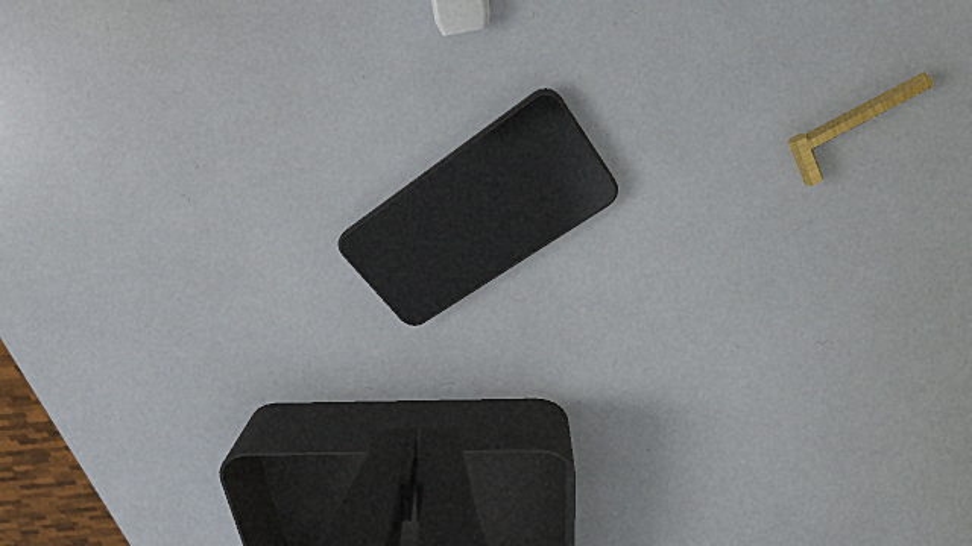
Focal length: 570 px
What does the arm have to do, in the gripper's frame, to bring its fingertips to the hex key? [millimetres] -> right by 193 mm, up by 53 mm, forward by 168 mm
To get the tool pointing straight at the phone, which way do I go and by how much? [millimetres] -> right by 17 mm, up by 7 mm
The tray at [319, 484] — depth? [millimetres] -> 395 mm
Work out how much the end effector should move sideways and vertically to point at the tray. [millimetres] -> left by 95 mm, down by 196 mm
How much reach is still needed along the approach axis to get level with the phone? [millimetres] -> 185 mm
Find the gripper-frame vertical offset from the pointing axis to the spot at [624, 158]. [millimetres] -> up by 33 mm
